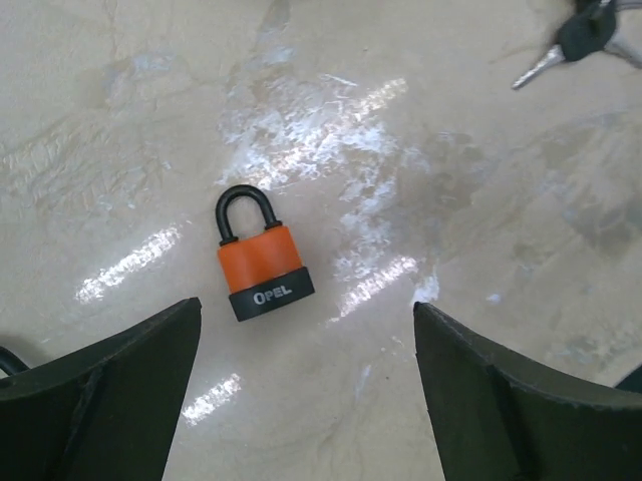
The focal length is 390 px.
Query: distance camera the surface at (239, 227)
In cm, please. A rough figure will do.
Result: 23 cm
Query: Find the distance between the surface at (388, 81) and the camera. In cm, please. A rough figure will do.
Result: 24 cm
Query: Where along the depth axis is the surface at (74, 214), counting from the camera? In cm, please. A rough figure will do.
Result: 22 cm
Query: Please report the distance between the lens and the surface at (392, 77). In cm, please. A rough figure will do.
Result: 24 cm
